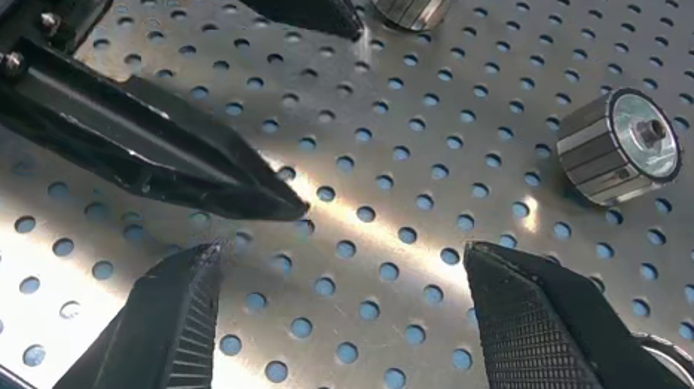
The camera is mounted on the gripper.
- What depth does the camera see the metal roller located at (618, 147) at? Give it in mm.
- The distance between the lens and the metal roller located at (618, 147) is 208 millimeters.
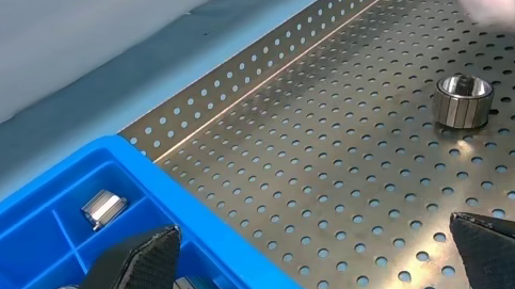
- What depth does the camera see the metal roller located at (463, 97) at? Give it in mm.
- The distance between the lens and the metal roller located at (463, 97) is 285 millimeters.
